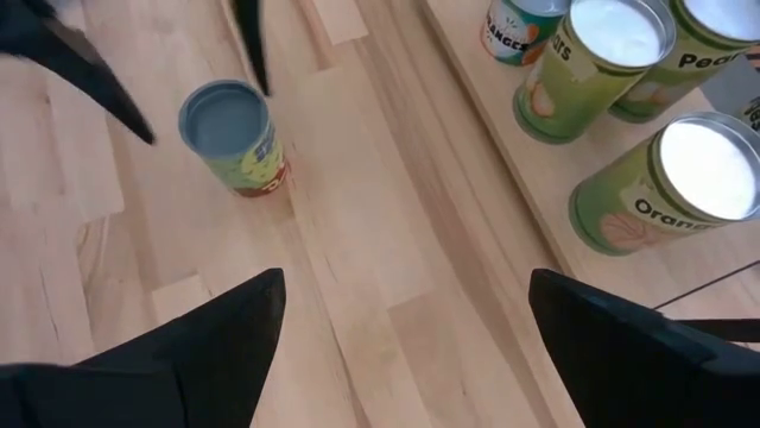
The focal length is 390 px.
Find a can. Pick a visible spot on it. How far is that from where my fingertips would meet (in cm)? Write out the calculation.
Where the fingertips would meet: pixel (415, 284), depth: about 10.9 cm
Can: pixel (677, 189), depth: about 20.7 cm
Ahead = object depth - fingertip depth = 20.7 - 10.9 = 9.8 cm
Right of the fingertips: about 15.1 cm
Down from the fingertips: about -3.4 cm
Straight-line distance = sqrt(ahead^2 + right^2 + down^2) = sqrt(9.8^2 + 15.1^2 + (-3.4)^2) = 18.3 cm
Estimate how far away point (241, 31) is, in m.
0.227
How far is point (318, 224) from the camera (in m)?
0.346
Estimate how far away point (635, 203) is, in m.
0.237
